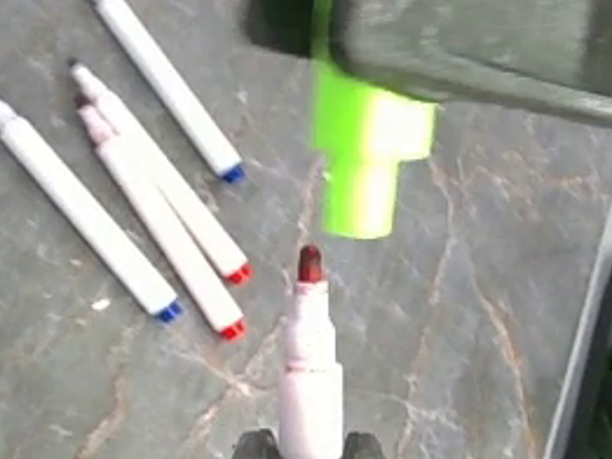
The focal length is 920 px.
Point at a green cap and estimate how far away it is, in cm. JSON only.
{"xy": [366, 125], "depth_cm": 11.7}
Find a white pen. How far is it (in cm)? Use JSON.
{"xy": [116, 12], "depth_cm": 29.4}
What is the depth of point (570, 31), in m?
0.127
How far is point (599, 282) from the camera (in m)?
0.487
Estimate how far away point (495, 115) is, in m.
0.462
